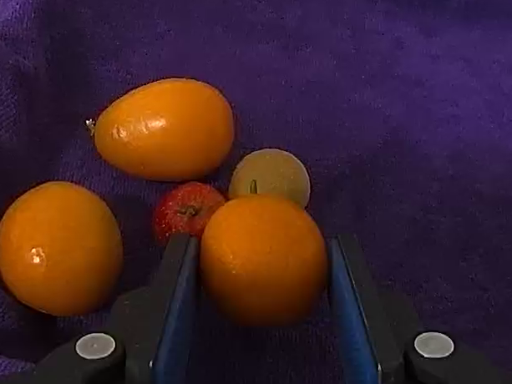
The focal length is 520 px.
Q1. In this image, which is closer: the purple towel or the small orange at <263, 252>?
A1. small orange

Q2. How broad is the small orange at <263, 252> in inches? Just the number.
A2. 1.1

